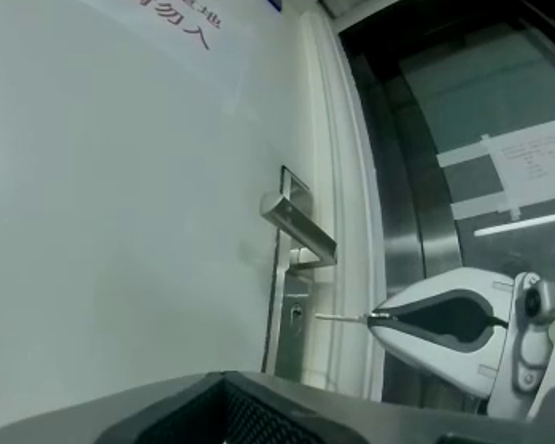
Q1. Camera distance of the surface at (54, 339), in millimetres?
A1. Around 94 millimetres.

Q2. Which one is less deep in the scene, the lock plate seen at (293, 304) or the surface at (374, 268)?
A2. It looks like the lock plate seen at (293, 304) is nearer.

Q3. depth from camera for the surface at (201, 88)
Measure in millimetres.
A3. The camera is 256 millimetres from the surface at (201, 88).

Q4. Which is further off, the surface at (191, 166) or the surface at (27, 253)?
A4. The surface at (191, 166).

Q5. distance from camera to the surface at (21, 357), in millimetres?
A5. Looks like 74 millimetres.

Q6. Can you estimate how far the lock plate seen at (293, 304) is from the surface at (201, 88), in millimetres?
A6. I get 277 millimetres.

